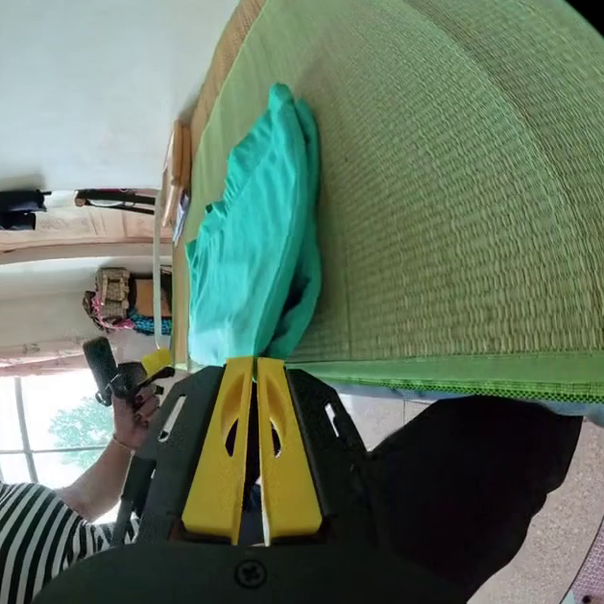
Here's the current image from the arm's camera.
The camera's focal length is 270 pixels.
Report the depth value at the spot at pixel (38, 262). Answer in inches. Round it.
About 70 in
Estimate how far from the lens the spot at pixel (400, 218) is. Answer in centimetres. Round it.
About 21 cm
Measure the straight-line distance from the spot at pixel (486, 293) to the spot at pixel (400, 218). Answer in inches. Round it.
About 3 in
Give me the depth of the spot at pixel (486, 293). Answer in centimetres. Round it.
About 15 cm
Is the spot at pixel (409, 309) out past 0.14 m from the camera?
Yes
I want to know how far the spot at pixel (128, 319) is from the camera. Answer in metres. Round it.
About 2.43 m
